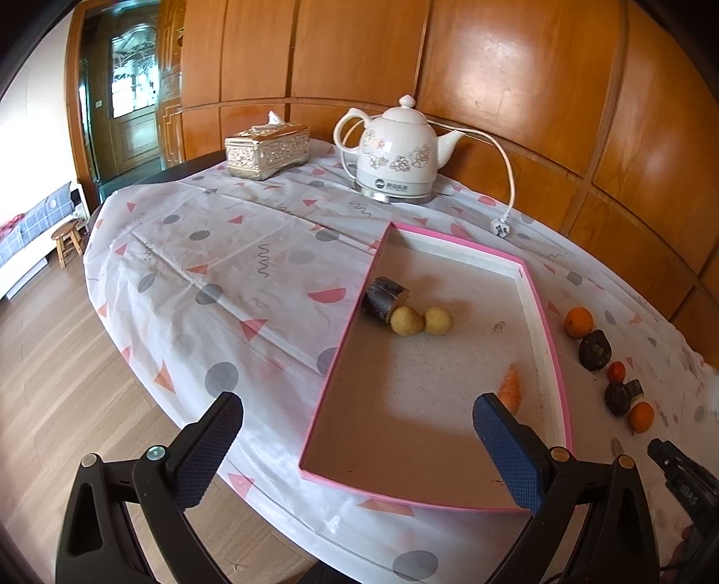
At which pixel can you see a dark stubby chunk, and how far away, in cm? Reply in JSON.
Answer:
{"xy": [384, 297], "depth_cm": 23.4}

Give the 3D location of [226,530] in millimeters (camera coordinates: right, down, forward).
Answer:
(-338, 561, 487)

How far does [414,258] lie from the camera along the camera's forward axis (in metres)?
0.331

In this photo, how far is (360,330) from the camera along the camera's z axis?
9.42 inches

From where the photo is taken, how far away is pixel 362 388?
201mm

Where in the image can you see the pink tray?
(545, 314)

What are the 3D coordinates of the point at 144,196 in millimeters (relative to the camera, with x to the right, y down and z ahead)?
(-453, -248, 419)

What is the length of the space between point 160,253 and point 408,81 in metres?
0.577

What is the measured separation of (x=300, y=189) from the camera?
46.3 cm

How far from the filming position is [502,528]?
129 millimetres

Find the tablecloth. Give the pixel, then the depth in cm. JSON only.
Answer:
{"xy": [215, 251], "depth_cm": 31.2}

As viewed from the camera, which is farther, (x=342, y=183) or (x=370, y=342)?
(x=342, y=183)

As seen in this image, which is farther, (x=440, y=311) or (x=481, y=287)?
(x=481, y=287)

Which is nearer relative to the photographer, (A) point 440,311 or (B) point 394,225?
(A) point 440,311

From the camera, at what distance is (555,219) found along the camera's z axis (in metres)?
0.438

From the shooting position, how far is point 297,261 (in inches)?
12.23

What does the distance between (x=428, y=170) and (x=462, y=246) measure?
187 millimetres

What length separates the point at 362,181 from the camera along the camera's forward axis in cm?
46.1

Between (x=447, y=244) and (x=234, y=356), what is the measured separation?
27.8 centimetres

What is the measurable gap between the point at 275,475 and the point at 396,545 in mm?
95
